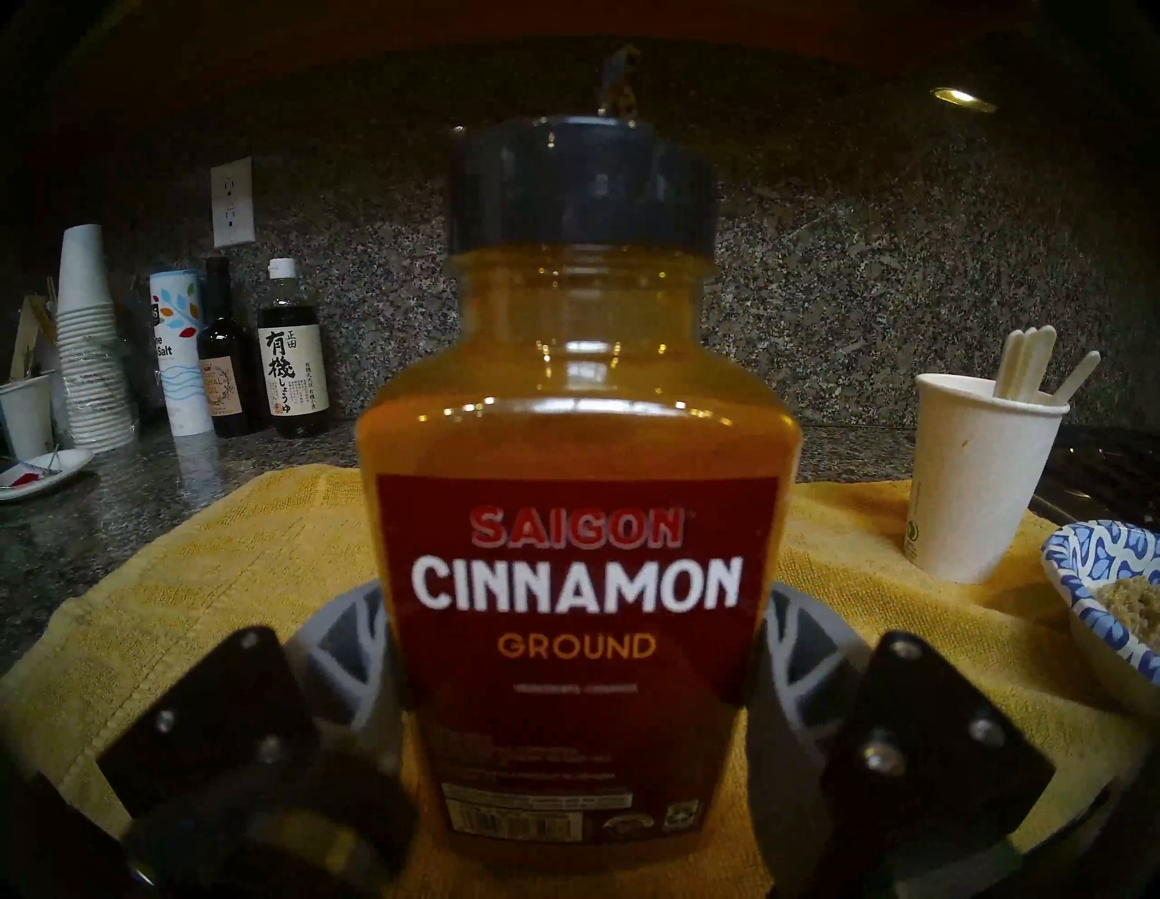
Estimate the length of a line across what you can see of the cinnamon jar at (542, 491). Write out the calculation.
Physical size ≈ 7.3 cm
Endpoints: (371, 522), (800, 446)
Apparent size = √((800 - 371)² + (522 - 446)²) = 436 px
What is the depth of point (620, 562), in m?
0.07
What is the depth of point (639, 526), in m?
0.07
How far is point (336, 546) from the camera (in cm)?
25.5
